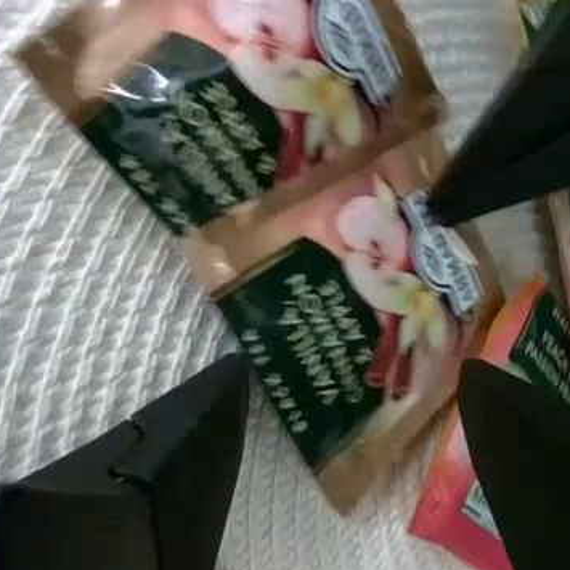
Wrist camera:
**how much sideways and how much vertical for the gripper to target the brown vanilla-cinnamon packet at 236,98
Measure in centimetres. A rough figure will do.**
It needs 2 centimetres left and 6 centimetres up.

